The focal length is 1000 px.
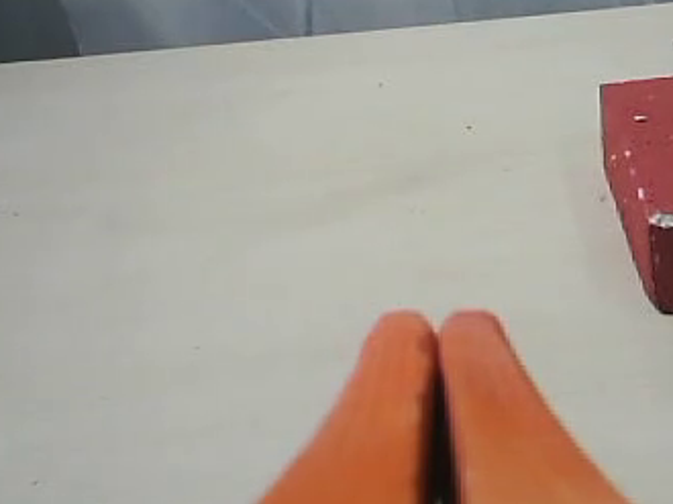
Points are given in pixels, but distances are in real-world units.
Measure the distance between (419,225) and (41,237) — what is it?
187 millimetres

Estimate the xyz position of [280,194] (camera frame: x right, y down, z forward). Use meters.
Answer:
(-0.029, -0.029, 0.516)

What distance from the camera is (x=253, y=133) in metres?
0.575

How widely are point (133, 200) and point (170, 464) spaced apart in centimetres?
19.0

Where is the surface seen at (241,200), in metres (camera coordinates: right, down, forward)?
(-0.048, -0.026, 0.515)

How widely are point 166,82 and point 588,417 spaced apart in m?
0.386

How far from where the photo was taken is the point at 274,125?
579mm

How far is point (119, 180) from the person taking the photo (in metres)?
0.550

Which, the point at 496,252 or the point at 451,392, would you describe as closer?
the point at 451,392

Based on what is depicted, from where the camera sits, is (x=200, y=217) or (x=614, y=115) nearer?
(x=614, y=115)

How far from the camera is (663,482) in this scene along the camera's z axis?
13.23 inches

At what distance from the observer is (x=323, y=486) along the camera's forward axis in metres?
0.083

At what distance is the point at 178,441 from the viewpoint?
0.386 metres

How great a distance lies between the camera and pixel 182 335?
1.430 feet

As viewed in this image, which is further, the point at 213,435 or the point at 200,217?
the point at 200,217

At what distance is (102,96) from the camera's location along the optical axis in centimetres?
64.0

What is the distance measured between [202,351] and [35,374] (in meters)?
0.067

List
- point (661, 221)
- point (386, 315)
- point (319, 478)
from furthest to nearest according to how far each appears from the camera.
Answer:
point (386, 315), point (661, 221), point (319, 478)

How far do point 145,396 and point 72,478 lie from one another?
0.137ft

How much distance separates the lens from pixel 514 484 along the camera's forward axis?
8.1 centimetres

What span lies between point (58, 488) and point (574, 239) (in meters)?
0.233

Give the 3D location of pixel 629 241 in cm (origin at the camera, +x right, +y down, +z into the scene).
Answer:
(12.8, -0.4, 43.4)

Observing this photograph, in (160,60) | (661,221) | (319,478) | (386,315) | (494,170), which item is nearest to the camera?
(319,478)
